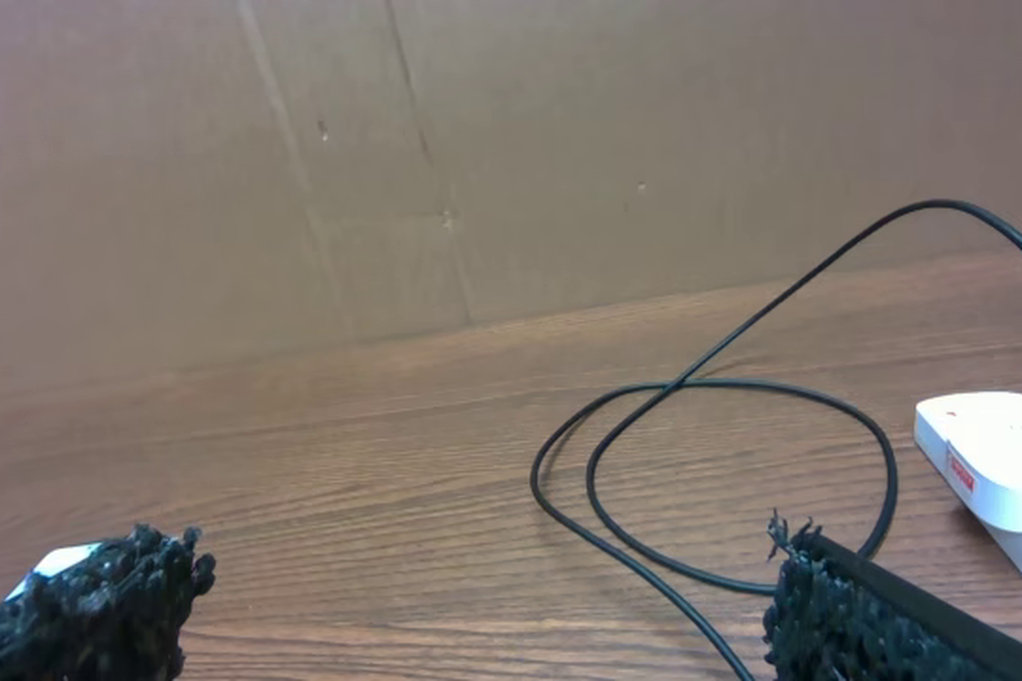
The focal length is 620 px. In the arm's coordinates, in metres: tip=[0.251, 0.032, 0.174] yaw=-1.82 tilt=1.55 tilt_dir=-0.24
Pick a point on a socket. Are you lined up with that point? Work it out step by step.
Socket: pixel (1005, 464)
Spot straight below the gripper: below the picture
Error right in the picture ≈ 0.198 m
Error up in the picture ≈ 0.149 m
Picture right, in the arm's axes = (cos(yaw), sin(yaw)) = (cos(-1.82), sin(-1.82)) = (-0.247, -0.969)
Picture up, in the arm's axes = (-sin(yaw), cos(yaw)) = (0.969, -0.247)
Move = error right × picture right + error up × picture up = 0.198 × (-0.247, -0.969) + 0.149 × (0.969, -0.247) = (0.095, -0.229) m
Target = tip + move = (0.251, 0.032) + (0.095, -0.229) = (0.346, -0.197) m
Distance to move = √(0.095² + (-0.229)²) = 0.248 m
Lined up (within 0.02 m)? 0.248 ≥ 0.02, so no
